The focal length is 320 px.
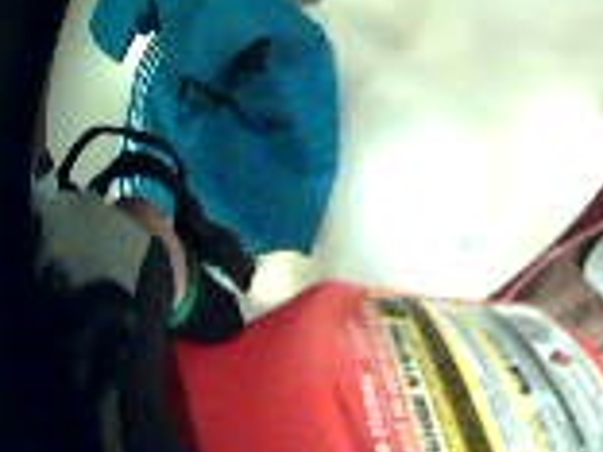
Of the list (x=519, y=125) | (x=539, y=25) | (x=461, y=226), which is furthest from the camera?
(x=461, y=226)

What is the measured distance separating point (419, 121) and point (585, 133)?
0.20m

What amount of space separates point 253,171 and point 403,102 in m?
0.15

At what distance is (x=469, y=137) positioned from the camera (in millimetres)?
274

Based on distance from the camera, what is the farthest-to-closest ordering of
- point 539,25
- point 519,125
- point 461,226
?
1. point 461,226
2. point 519,125
3. point 539,25

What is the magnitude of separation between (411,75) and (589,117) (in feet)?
0.71

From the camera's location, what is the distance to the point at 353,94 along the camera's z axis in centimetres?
27.5

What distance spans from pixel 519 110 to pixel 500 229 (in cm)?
15.7

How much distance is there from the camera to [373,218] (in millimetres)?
343

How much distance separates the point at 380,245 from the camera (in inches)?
14.32

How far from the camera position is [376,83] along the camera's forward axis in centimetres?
26.5

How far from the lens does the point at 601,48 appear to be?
0.18 metres

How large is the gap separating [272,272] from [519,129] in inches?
13.14

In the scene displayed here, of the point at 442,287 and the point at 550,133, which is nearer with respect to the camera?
the point at 550,133

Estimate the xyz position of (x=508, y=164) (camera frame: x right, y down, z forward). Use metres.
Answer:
(0.215, -0.066, 0.281)

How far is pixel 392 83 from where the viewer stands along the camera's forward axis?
262mm

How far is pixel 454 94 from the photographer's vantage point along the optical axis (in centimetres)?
25.5

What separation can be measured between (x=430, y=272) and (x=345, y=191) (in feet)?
0.52

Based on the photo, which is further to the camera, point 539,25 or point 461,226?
point 461,226

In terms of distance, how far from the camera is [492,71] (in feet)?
0.77

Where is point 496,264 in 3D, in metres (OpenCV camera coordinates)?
(0.254, 0.058, 0.370)

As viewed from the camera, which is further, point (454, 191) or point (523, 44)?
point (454, 191)

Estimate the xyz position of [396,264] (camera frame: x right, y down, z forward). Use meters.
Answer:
(0.112, 0.047, 0.380)
